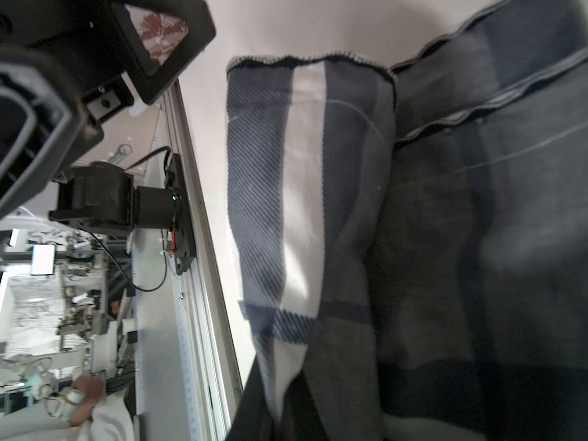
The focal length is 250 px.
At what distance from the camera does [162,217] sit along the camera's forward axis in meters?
0.345

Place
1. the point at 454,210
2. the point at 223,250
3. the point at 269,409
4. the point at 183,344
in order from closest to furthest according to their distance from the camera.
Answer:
the point at 269,409, the point at 454,210, the point at 223,250, the point at 183,344

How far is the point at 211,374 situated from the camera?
278 mm

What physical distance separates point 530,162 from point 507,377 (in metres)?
0.070

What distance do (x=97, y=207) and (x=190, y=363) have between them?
0.220 m

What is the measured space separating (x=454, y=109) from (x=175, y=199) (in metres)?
0.345

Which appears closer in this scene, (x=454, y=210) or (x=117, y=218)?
(x=454, y=210)

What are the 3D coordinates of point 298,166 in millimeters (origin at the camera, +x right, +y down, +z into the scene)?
(1, -14, 70)

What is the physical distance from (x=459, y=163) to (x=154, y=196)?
0.352 m

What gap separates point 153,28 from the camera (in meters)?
0.124

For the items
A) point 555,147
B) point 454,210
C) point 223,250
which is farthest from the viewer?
point 223,250

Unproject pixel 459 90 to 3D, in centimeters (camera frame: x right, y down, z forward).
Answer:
(6.6, -4.9, 10.6)

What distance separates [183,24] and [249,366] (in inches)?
9.44

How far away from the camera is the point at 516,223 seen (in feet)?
0.299

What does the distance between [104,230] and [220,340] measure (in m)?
0.200

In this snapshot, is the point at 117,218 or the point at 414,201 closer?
the point at 414,201

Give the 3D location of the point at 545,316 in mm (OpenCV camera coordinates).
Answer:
(80, 29, 87)

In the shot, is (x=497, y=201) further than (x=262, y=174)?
Yes

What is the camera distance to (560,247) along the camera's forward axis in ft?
0.274

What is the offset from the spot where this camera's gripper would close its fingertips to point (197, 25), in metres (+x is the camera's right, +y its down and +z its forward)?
(-0.040, -0.143, 0.026)

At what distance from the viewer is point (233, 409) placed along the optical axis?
0.813ft

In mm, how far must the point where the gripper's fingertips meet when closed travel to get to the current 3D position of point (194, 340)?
269

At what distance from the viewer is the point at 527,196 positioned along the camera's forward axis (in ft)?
0.292

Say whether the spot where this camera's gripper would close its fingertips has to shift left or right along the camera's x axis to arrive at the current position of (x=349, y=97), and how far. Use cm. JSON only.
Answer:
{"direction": "right", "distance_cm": 2.6}

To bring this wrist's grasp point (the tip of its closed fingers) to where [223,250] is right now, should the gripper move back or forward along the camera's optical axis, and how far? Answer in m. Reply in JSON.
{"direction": "forward", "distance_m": 0.176}

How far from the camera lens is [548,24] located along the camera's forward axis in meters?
0.089

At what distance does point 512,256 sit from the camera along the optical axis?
92 millimetres
